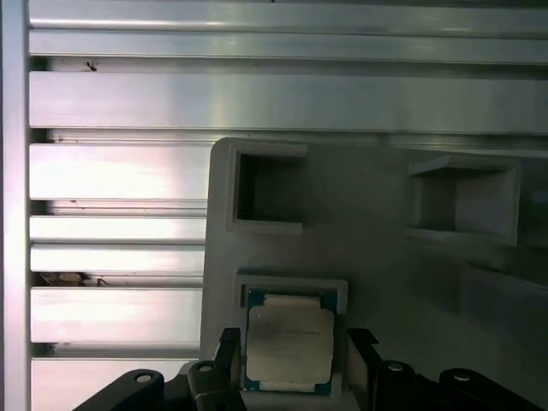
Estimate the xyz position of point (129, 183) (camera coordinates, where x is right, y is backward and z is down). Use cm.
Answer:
(-7.9, -18.7, -1.5)

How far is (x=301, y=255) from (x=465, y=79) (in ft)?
0.444

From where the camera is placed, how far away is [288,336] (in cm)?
16.9

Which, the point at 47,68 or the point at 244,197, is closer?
the point at 244,197

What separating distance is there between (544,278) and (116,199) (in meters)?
0.242

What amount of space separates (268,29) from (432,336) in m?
0.193

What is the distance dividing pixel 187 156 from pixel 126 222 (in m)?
0.050

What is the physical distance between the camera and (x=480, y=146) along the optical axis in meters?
0.191

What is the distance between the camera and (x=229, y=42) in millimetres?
188

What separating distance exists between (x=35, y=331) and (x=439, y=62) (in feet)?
0.894

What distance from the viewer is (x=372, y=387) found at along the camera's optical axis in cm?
12.0

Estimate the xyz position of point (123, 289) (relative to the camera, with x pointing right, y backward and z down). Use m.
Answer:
(-0.083, -0.188, 0.044)

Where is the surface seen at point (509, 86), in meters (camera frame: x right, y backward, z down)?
(0.134, -0.190, -0.070)

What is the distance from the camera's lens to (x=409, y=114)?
0.189 metres

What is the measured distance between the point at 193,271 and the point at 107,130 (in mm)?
92

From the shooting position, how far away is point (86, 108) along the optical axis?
18.7 cm

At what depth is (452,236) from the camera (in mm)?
149

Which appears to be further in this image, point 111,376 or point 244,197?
point 111,376

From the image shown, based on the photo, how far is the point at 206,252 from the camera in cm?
18.2

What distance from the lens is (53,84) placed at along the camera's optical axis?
18.6 centimetres
